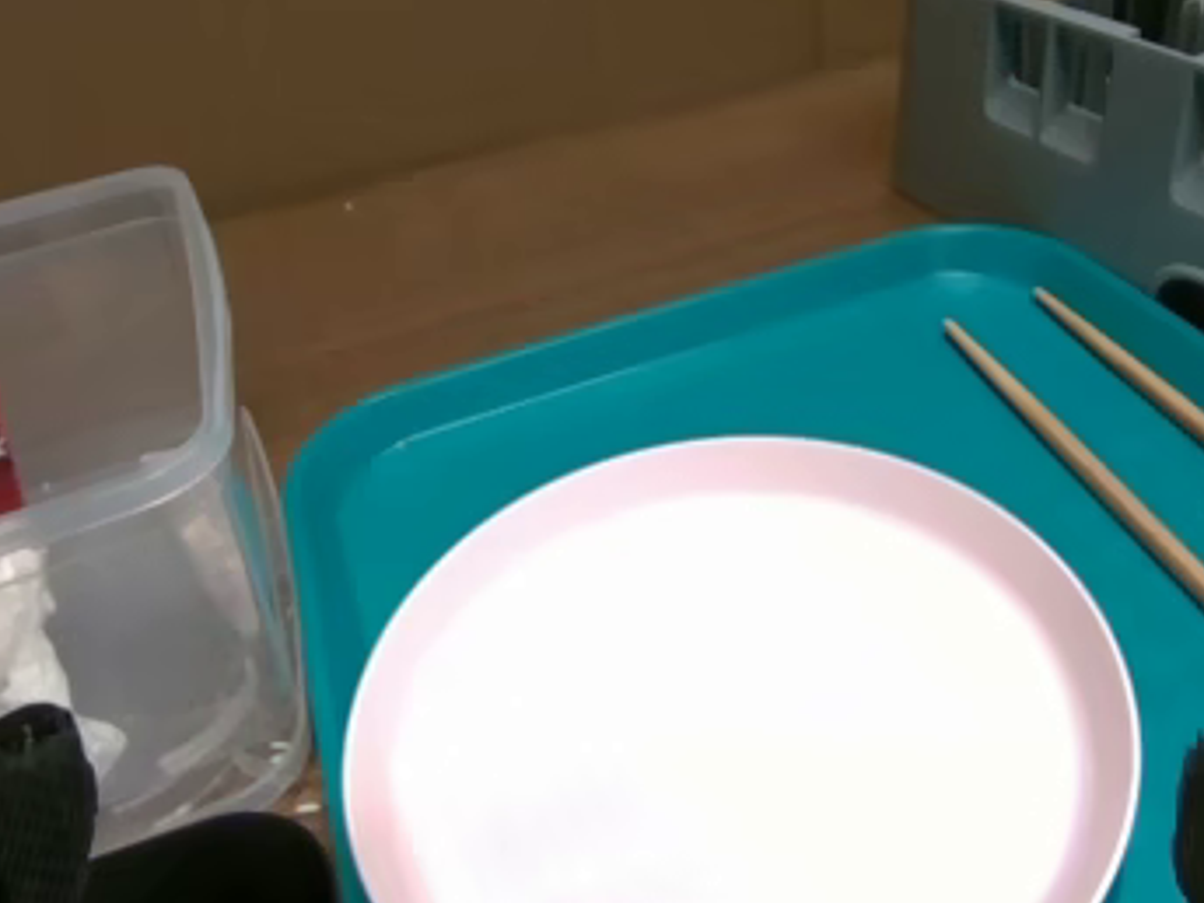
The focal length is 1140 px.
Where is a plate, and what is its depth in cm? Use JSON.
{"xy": [743, 761], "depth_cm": 27.8}
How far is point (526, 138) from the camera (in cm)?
62.2
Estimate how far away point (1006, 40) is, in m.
0.440
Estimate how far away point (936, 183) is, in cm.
50.1
